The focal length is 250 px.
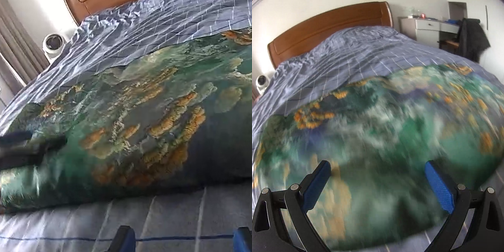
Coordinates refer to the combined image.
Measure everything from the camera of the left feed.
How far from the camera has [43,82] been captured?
0.978 m

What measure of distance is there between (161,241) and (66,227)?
4.83 inches

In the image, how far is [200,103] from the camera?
0.206 meters

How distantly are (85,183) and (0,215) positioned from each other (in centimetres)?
24.2

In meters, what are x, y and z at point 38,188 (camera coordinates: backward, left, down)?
(-0.287, 0.110, 0.072)

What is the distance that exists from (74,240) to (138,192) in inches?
3.36

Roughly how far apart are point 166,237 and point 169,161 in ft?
0.204

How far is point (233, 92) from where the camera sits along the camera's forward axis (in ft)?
0.629

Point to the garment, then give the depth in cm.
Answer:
(188, 120), 20.4 cm

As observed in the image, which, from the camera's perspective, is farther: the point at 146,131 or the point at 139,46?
the point at 139,46

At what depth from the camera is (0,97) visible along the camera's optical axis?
7.833ft

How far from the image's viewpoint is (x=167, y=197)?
215 mm

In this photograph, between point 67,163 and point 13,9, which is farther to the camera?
point 13,9

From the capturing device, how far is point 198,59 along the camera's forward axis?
302 millimetres

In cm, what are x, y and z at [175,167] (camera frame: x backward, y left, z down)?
(-19.9, -4.0, 3.4)

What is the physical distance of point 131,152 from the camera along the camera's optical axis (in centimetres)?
22.1

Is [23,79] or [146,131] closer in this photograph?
[146,131]

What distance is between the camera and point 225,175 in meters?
0.184
